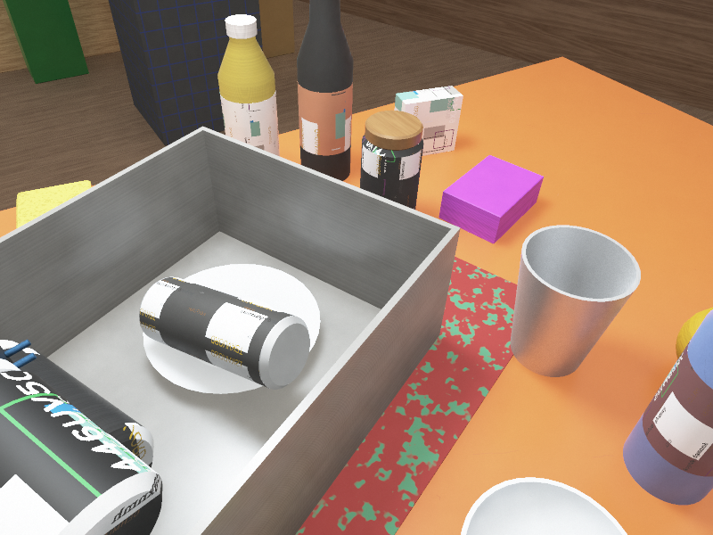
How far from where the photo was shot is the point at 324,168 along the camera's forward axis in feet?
2.16

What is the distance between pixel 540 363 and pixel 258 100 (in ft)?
1.23

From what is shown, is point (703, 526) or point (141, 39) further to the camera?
point (141, 39)

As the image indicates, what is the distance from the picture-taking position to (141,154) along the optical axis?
200.0cm

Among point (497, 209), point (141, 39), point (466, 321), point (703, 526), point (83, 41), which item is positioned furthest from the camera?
point (83, 41)

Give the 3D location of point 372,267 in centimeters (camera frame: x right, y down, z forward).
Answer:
(1.4, 0.0, 49.5)

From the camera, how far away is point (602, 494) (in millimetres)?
401

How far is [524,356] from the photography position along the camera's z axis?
0.47 meters

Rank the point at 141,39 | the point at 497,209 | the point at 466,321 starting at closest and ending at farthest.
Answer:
the point at 466,321
the point at 497,209
the point at 141,39

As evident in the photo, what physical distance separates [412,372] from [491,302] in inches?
4.58

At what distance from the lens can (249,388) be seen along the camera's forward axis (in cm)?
43.3

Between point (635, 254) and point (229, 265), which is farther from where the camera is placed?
point (635, 254)

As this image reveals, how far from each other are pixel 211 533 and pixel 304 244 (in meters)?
0.30

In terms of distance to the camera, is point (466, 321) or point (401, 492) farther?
point (466, 321)

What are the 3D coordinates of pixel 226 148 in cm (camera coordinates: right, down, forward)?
(-11.7, -10.7, 51.4)

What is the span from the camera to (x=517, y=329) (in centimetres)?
46.7

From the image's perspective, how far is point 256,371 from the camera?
0.38 meters

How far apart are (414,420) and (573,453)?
0.12m

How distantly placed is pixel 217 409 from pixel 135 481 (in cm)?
17.8

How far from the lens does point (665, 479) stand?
386 millimetres

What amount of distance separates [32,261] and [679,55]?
2629 millimetres

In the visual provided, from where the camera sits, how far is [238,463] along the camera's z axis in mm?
404

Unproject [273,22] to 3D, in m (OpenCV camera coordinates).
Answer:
(-0.374, -1.098, 2.562)
